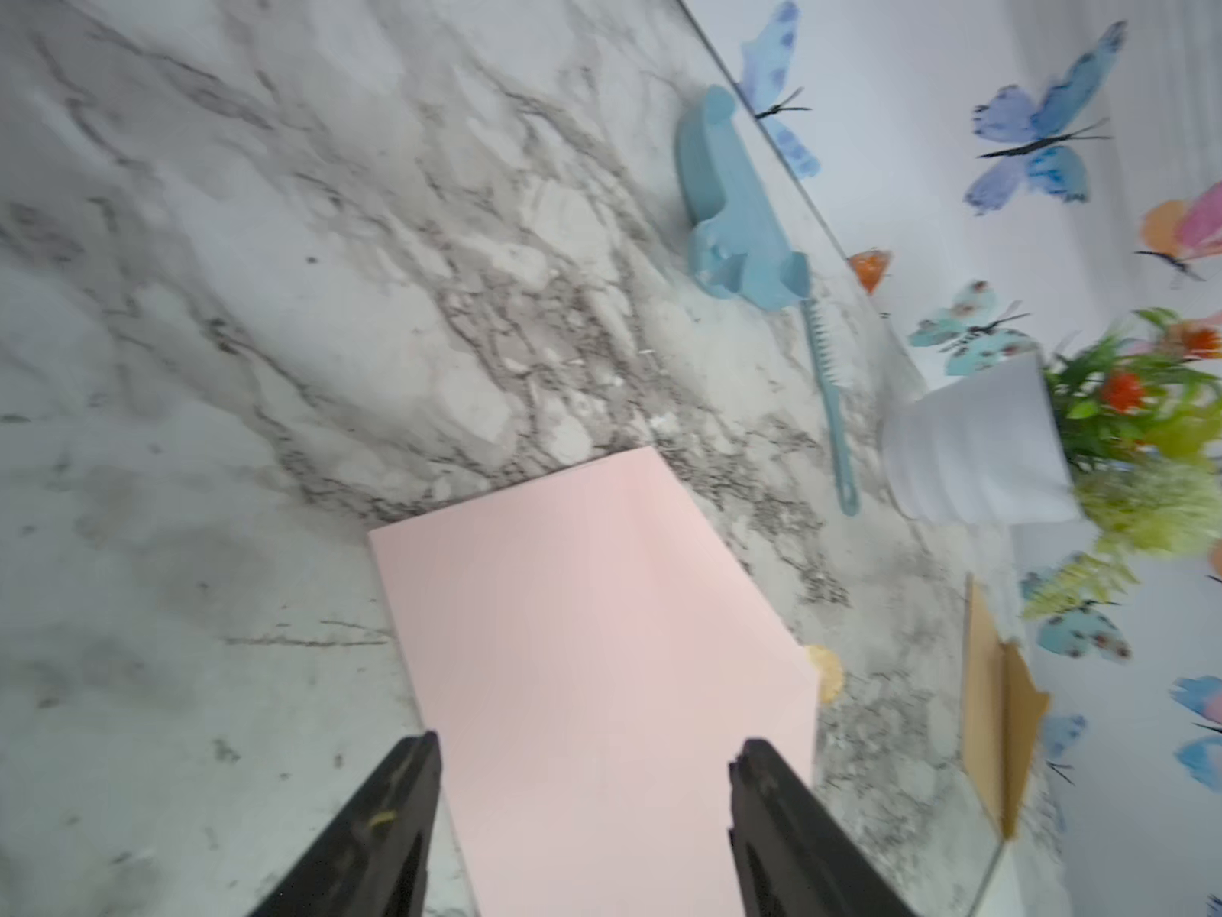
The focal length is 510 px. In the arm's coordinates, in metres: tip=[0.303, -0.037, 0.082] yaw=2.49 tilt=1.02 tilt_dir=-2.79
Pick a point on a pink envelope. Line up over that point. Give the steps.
Pink envelope: at (593, 674)
Where the gripper would land: (413, 724)
Error right in the image ~ 0.070 m
Error up in the image ~ 0.011 m
Image right, in the arm's axes = (cos(yaw), sin(yaw)) = (cos(2.49), sin(2.49)) = (-0.795, 0.606)
Image up, in the arm's axes = (-sin(yaw), cos(yaw)) = (-0.606, -0.795)
Move = error right * image right + error up * image up = 0.070 * (-0.795, 0.606) + 0.011 * (-0.606, -0.795) = (-0.062, 0.034) m
New position = tip + move = (0.303, -0.037) + (-0.062, 0.034) = (0.241, -0.003) m
Distance to move = sqrt((-0.062)**2 + 0.034**2) = 0.071 m
Lined up to begin with (within 0.02 m)? 0.071 >= 0.02, so no
